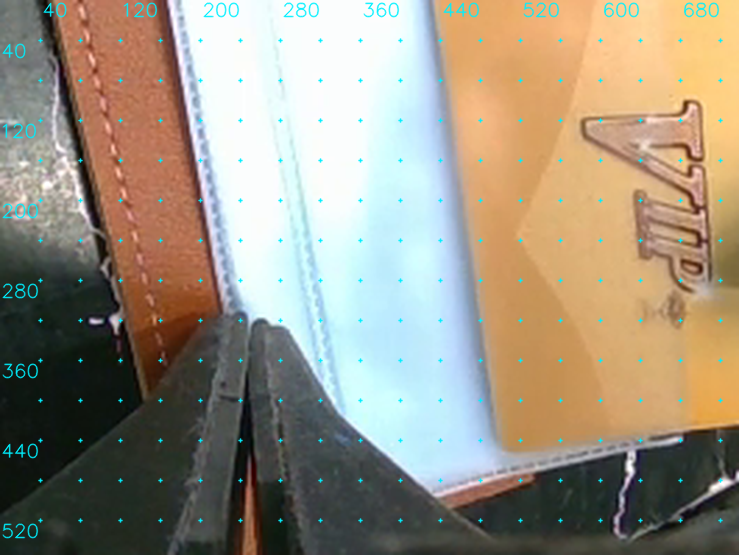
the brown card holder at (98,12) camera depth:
12.8 centimetres
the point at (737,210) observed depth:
15.0 centimetres
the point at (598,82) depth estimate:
14.4 centimetres
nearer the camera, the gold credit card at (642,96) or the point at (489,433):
the gold credit card at (642,96)
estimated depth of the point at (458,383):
16.3 centimetres
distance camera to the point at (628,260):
15.4 centimetres
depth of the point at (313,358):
15.4 centimetres
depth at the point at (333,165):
14.5 centimetres
